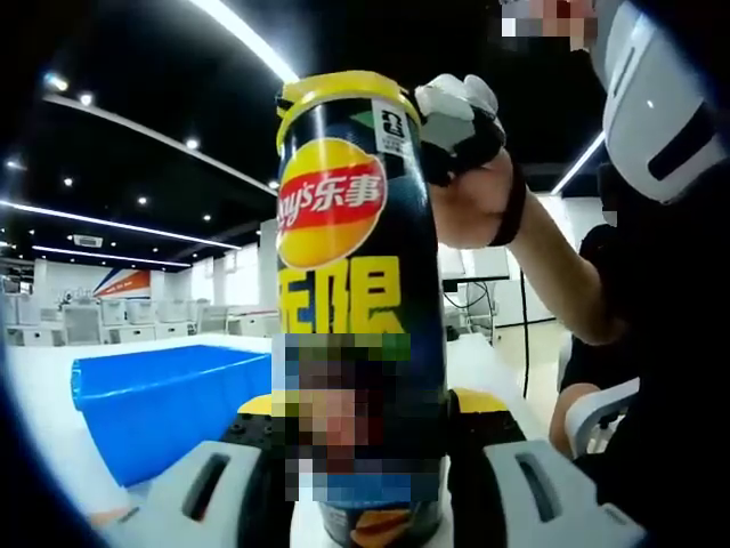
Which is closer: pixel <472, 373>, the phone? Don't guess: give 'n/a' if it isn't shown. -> n/a
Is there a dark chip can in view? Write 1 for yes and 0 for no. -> 1
